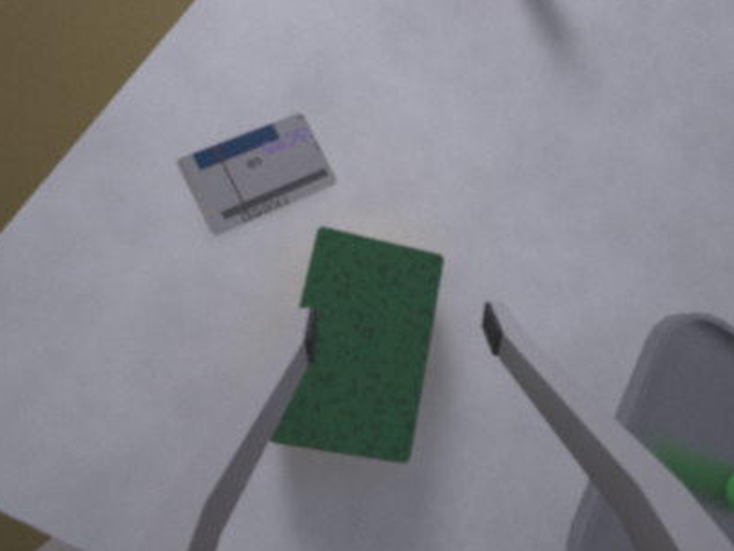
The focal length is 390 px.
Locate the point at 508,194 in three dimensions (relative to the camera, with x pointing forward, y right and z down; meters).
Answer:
(0.274, 0.101, -0.058)

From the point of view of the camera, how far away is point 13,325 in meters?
0.221

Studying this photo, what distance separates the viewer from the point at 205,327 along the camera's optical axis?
0.235 metres

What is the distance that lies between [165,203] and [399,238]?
147 millimetres

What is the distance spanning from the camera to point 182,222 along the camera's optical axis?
24.0cm

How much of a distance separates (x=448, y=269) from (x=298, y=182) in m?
0.115

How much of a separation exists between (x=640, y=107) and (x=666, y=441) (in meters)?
0.251

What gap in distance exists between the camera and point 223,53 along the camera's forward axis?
0.257m

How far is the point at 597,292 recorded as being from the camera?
27.4cm

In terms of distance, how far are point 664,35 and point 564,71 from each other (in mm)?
107

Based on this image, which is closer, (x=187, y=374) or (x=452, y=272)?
(x=187, y=374)

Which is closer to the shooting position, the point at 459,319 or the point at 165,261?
the point at 165,261

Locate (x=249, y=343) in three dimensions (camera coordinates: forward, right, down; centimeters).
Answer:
(23.7, -7.1, 4.1)

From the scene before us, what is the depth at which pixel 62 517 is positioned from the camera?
0.702 feet

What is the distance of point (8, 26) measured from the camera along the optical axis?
39.00 inches

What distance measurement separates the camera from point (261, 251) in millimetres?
245

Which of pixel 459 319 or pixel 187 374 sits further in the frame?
pixel 459 319
